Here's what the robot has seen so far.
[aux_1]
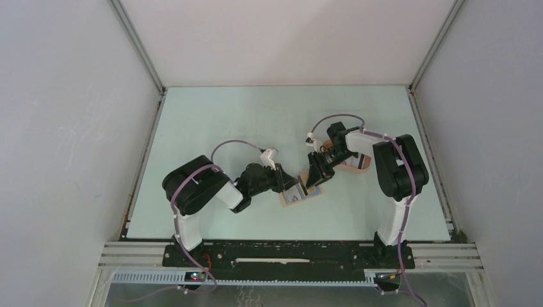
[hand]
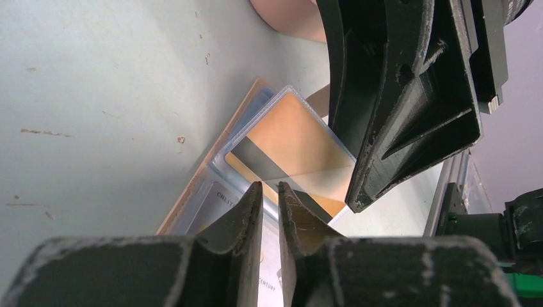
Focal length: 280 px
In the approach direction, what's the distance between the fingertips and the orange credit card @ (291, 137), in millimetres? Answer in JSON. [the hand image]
{"result_mm": 27}
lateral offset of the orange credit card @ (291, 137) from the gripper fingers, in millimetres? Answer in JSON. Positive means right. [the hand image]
{"right_mm": 12}
